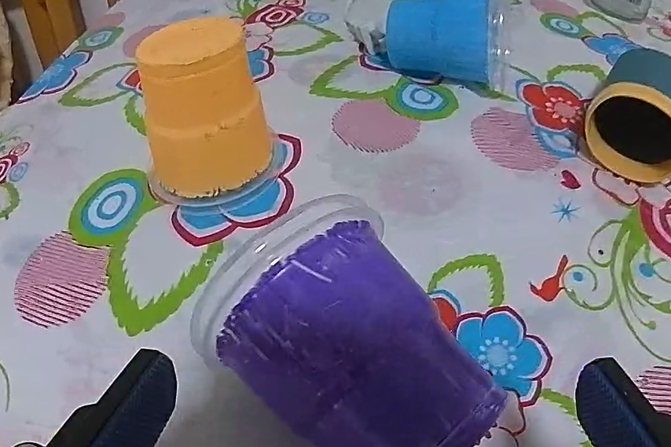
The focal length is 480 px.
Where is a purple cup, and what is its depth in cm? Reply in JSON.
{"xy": [352, 359], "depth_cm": 12.1}
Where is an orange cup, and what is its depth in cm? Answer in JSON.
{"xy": [202, 108], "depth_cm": 20.7}
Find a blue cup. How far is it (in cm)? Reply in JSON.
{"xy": [441, 36], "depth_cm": 30.0}
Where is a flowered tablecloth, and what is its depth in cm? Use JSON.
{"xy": [406, 170], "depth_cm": 26.6}
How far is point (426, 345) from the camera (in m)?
0.126
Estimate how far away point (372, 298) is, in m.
0.127
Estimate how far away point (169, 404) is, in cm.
10.6
